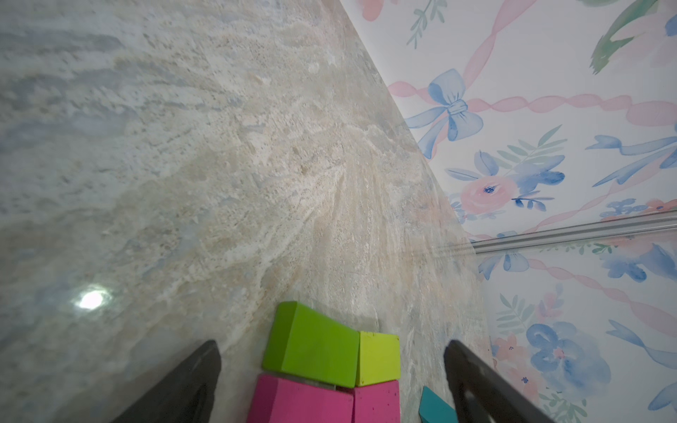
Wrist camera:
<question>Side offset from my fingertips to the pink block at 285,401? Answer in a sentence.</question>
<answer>The left-right offset of the pink block at 285,401 with respect to the end effector is 2.1 centimeters left.</answer>
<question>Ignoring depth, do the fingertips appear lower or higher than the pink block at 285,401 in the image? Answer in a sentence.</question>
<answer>In the image, the fingertips appear higher than the pink block at 285,401.</answer>
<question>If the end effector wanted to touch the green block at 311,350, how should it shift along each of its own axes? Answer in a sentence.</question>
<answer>Measured from the fingertips in the gripper frame, the green block at 311,350 lies 1.1 centimeters left, 2.4 centimeters down and 1.7 centimeters forward.</answer>
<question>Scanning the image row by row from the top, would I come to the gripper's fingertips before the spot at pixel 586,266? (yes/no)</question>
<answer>No.</answer>
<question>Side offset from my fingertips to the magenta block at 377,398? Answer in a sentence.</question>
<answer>The left-right offset of the magenta block at 377,398 with respect to the end effector is 2.9 centimeters right.</answer>
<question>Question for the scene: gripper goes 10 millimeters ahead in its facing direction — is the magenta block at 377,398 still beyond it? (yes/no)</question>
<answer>yes</answer>
